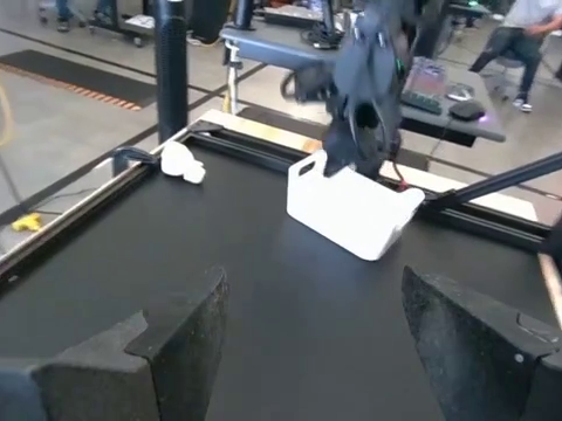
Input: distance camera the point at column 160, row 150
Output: 28.9 inches.
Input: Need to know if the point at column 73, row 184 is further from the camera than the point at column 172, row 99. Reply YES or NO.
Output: YES.
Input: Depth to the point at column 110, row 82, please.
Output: 128.3 inches.
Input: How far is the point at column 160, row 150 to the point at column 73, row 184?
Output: 63.0 inches.
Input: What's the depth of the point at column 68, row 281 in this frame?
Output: 18.8 inches.
